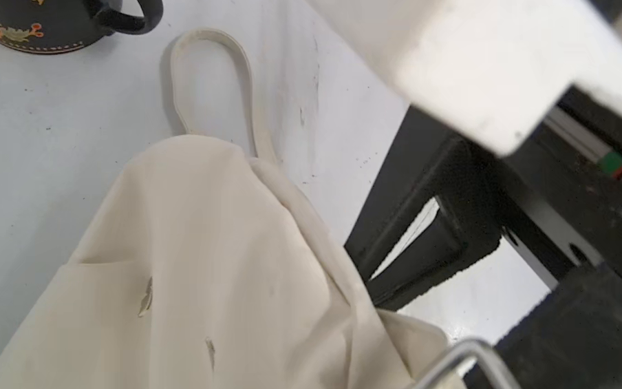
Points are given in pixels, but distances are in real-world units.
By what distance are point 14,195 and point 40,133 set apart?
43 millimetres

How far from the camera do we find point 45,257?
1.024 ft

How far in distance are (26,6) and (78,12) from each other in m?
0.028

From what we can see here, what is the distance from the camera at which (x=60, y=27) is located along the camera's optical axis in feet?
1.077

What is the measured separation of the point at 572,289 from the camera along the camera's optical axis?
0.090 metres

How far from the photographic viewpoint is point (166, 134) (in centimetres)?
35.1

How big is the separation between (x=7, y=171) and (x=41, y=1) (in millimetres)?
103

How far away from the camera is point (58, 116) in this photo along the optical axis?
341 mm

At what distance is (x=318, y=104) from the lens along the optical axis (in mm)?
383

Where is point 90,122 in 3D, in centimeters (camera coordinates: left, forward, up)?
(15.1, 34.3, 4.8)

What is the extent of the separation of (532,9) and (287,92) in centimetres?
33.5

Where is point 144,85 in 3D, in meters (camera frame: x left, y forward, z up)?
(0.121, 0.359, 0.077)

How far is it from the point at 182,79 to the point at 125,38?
52 mm

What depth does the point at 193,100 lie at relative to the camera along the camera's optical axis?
363mm

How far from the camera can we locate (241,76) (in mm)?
378

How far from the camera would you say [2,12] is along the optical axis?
0.310 m

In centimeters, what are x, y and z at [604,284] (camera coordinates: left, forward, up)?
(-5.9, 8.7, -1.7)
